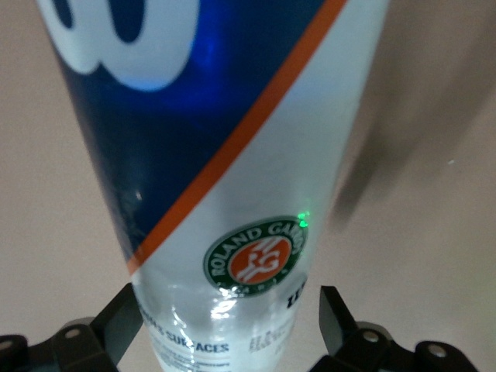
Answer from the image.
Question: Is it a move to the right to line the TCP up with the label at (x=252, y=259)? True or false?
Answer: true

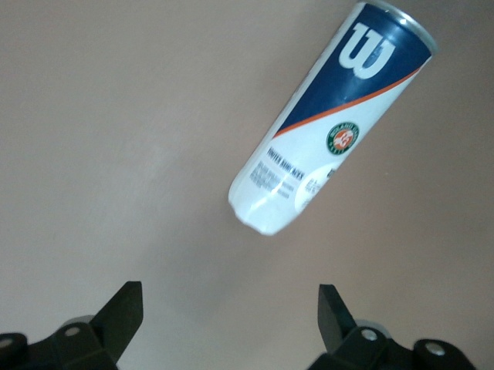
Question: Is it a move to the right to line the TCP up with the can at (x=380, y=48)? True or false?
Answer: true

